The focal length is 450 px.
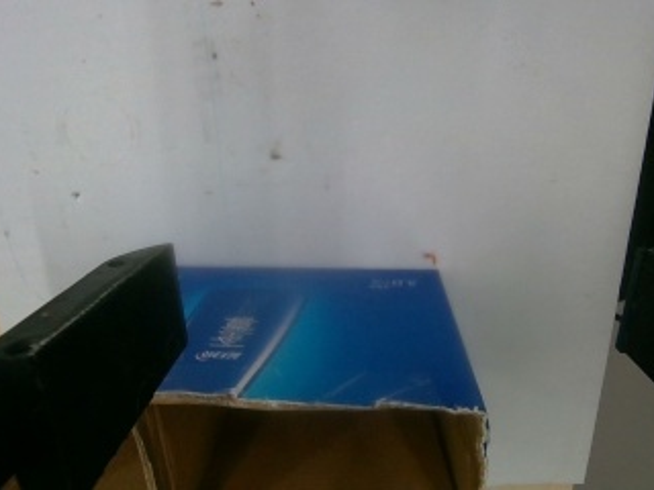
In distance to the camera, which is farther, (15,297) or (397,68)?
(15,297)

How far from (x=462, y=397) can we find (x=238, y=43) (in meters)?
0.254

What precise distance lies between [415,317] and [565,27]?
20.8 cm

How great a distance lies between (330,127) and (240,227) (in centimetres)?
9.9

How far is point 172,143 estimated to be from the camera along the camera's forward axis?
320mm

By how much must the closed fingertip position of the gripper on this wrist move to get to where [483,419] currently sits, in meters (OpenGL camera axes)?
(0.048, -0.066, -0.068)

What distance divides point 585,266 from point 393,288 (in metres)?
0.150

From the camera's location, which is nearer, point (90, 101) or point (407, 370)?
point (407, 370)

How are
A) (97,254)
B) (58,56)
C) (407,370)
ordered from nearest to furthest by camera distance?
(407,370) < (58,56) < (97,254)

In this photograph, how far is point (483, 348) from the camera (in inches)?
13.67

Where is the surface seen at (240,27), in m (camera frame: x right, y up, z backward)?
(-0.056, 0.142, -0.293)

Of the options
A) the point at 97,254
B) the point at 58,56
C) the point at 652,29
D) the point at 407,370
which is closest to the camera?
the point at 407,370

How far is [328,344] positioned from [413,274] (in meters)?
0.115

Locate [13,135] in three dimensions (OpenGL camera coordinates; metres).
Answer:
(-0.223, 0.078, -0.330)

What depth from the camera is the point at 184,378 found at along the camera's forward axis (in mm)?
203

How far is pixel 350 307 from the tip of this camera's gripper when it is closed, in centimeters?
16.2

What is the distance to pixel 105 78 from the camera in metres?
0.311

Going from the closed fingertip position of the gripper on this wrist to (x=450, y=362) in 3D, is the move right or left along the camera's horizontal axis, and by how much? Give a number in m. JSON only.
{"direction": "right", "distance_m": 0.043}

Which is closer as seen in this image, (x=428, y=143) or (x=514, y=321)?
(x=428, y=143)

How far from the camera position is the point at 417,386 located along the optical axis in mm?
193

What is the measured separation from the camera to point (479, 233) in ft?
1.046

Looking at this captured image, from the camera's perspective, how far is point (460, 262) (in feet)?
1.072

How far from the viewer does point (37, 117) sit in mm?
324

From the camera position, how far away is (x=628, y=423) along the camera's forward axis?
1.103 m

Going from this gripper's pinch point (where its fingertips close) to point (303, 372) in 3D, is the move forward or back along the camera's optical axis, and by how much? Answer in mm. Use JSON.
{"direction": "forward", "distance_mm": 94}

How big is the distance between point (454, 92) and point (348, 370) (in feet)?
0.643

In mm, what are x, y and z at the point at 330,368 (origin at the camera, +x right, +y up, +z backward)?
(2, -58, -209)
